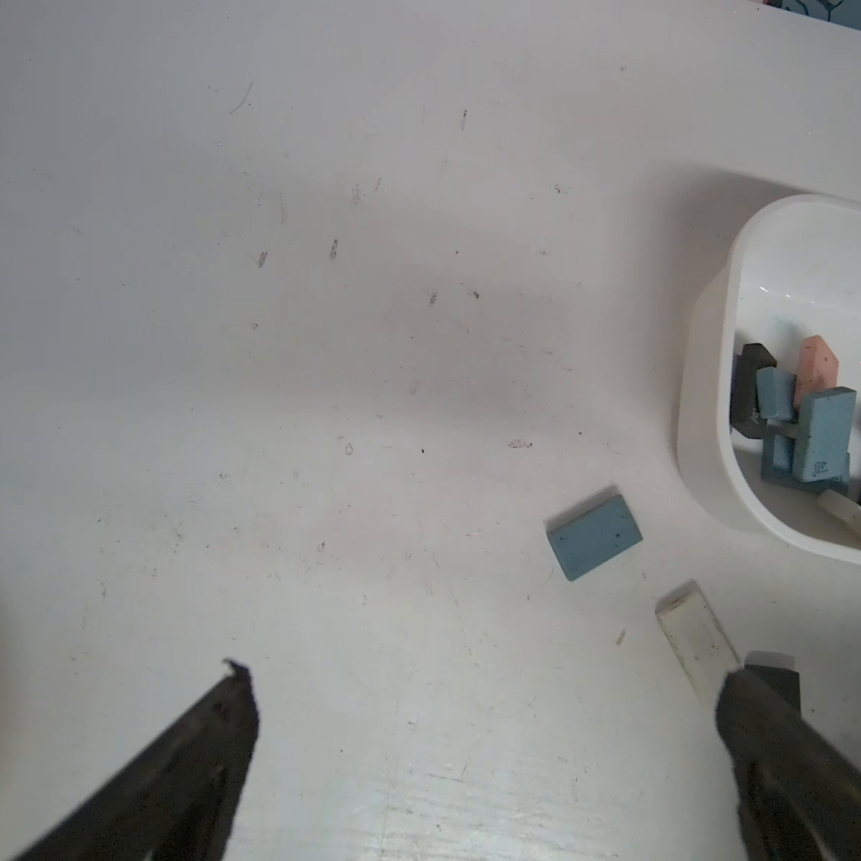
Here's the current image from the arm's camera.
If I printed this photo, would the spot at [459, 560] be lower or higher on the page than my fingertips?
higher

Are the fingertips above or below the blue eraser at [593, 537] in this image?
below

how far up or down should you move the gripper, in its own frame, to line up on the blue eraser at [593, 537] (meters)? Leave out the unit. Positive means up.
-0.075

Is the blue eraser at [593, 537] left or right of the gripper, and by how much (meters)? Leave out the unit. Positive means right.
0.058

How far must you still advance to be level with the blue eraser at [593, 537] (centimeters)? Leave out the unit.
13.5

